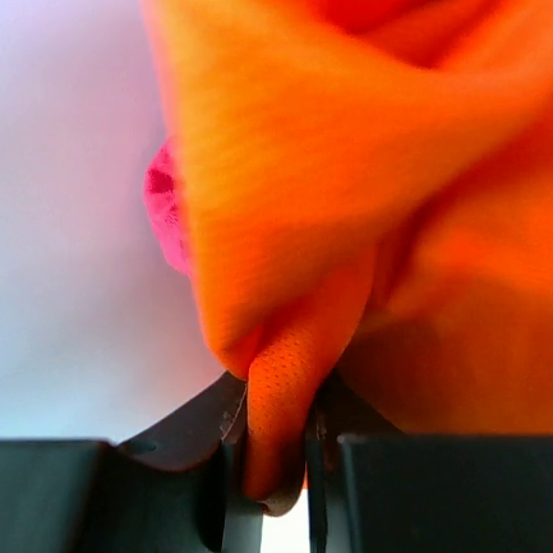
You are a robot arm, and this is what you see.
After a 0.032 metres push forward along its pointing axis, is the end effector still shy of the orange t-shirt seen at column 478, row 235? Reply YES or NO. NO.
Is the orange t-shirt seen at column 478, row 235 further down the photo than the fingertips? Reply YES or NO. NO.
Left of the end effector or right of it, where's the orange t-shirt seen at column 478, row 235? The answer is right.
